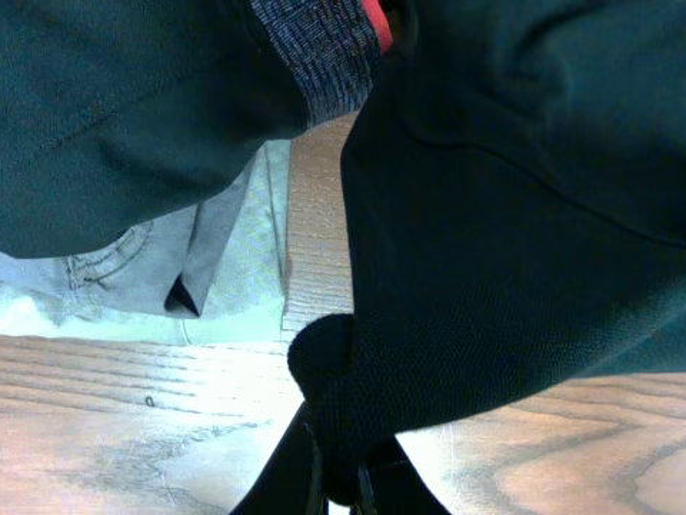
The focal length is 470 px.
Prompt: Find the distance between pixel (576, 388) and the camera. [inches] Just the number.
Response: 11.0

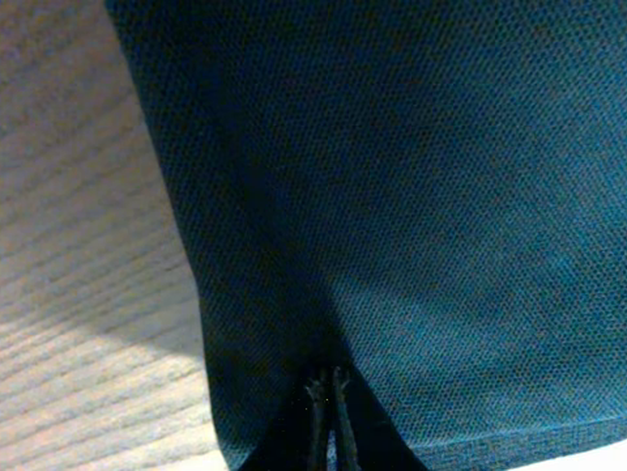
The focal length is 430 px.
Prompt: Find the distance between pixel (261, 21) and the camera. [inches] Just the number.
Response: 2.7

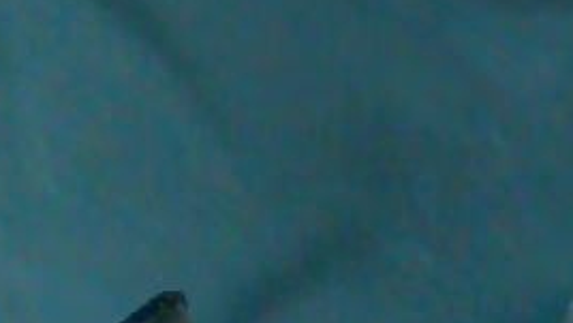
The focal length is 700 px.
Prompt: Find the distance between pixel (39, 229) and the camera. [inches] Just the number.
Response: 9.4

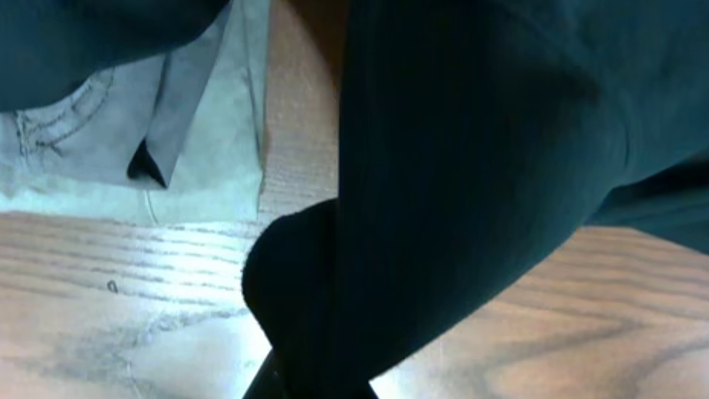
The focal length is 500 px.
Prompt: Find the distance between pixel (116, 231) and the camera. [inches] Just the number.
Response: 9.1

